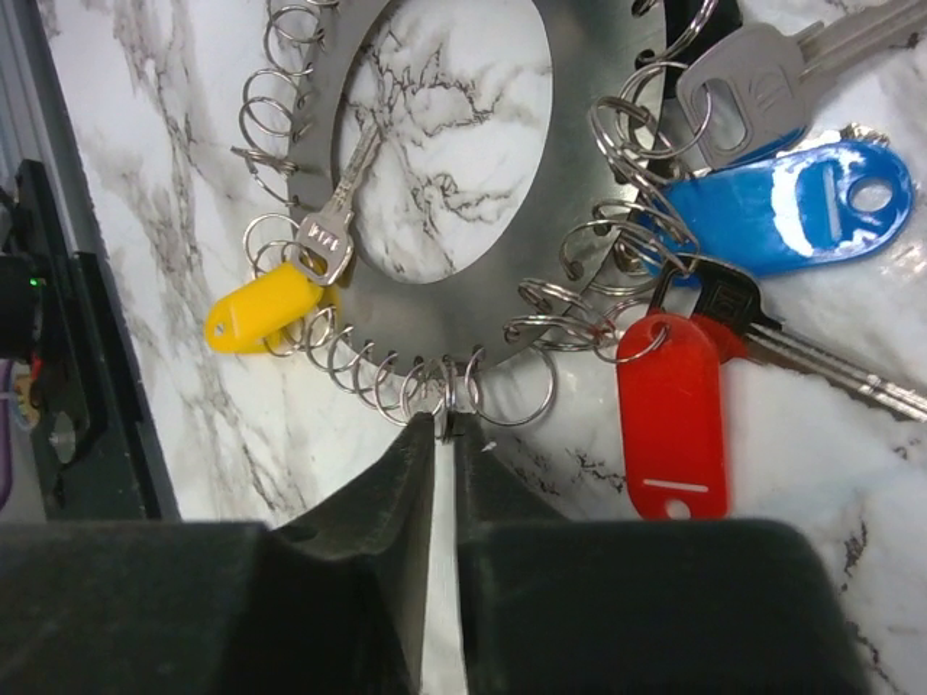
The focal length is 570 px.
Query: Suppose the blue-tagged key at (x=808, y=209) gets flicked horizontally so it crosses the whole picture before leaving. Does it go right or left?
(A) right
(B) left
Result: B
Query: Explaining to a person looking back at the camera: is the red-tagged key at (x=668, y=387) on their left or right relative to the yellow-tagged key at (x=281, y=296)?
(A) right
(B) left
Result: B
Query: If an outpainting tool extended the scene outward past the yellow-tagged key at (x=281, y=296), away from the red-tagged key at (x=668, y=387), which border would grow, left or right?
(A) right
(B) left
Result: B
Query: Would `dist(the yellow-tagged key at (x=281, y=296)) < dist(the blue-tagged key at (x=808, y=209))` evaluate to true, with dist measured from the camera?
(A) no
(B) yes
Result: A
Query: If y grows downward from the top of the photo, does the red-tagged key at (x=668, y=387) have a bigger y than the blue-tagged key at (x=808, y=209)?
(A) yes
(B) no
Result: A
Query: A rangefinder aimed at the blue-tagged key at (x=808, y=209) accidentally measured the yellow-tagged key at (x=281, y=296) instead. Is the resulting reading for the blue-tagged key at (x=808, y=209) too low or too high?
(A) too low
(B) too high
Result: B
